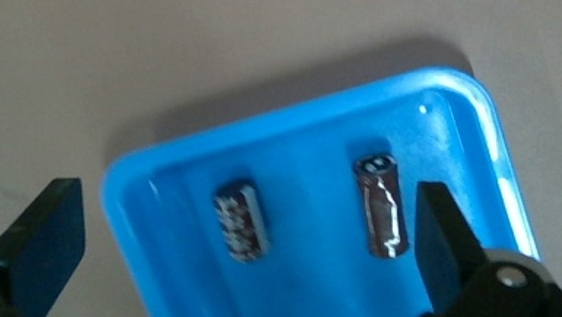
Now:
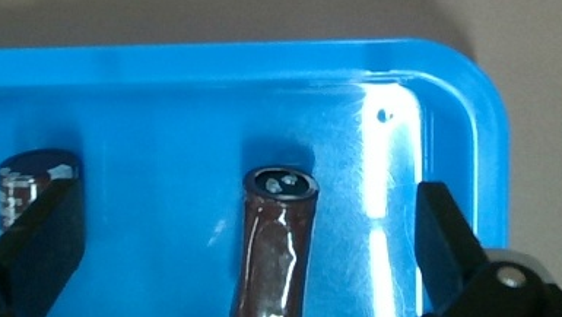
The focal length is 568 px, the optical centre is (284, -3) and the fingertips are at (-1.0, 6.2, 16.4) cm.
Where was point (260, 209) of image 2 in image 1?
[366, 183]
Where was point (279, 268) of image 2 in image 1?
[387, 212]
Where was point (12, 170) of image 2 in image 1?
[220, 196]
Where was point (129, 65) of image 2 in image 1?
[269, 123]
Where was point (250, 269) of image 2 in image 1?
[371, 217]
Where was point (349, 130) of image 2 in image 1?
[406, 123]
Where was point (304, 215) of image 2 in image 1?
[392, 179]
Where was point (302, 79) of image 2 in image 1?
[371, 105]
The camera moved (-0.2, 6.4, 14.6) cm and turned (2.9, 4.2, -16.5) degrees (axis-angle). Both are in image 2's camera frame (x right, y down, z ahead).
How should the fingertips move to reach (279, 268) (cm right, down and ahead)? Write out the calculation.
In image 1: (387, 212)
Lens distortion: small
Corrected for the turn = (387, 212) rotated by (-2.9, -4.2, 16.5) degrees = (277, 259)
Shift in y = 259 - 268 = -9 px, too small to triangulate
Depth ≈ 20.8 cm
Right of the camera = (x - centre x) · depth / focal length = (279 - 284) · 20.8 / 568 = -0.2 cm
Down from the camera = (y - centre y) · depth / focal length = (268 - (-3)) · 20.8 / 568 = 9.9 cm
From the fingertips = (right, down, depth) - fingertips = (-0.2, 9.9, 20.8) - (-1.0, 6.2, 16.4) = (0.8, 3.7, 4.4) cm
Is that point where the fingertips would close? no
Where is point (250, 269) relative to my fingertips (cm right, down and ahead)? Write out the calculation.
In image 1: (371, 217)
Lens distortion: small, but the shift is too small to rely on once the turn is undone
Depth ≈ 20.9 cm
Right of the camera = (x - centre x) · depth / focal length = (250 - 284) · 20.9 / 568 = -1.3 cm
Down from the camera = (y - centre y) · depth / focal length = (269 - (-3)) · 20.9 / 568 = 10.0 cm
From the fingertips = (right, down, depth) - fingertips = (-1.3, 10.0, 20.9) - (-1.0, 6.2, 16.4) = (-0.3, 3.8, 4.5) cm
Is that point where the fingertips would close? no
